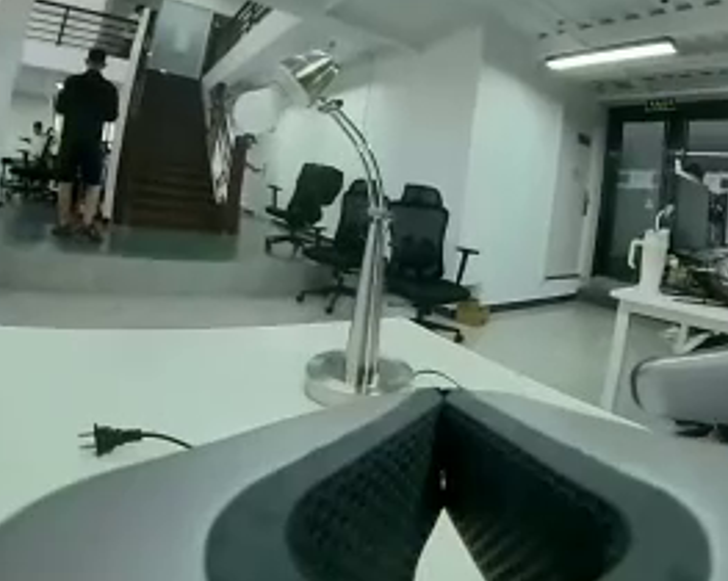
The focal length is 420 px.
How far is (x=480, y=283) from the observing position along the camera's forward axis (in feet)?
12.95

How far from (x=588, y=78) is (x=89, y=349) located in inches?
206.59

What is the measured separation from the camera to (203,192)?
17.599 ft

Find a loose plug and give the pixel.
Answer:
[103, 441]

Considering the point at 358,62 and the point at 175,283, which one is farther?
the point at 358,62

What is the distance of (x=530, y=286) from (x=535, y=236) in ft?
1.82

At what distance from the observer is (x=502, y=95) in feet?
11.47

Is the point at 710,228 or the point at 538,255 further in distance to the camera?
the point at 538,255

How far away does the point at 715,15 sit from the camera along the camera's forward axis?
6.759ft

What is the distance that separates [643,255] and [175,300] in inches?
129.22

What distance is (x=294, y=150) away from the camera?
5.83 m

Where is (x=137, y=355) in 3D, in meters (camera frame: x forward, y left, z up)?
(0.607, 0.333, -0.104)

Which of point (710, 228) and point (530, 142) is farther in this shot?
point (530, 142)

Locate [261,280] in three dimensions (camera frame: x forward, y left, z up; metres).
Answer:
(3.966, 0.958, 0.077)

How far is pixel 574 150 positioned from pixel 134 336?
4791mm

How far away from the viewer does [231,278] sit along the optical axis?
3.82m

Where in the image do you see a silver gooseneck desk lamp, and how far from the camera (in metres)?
[364, 330], 0.575 metres

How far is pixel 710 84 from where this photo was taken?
311.7 cm

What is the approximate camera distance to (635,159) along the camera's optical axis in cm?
412.7
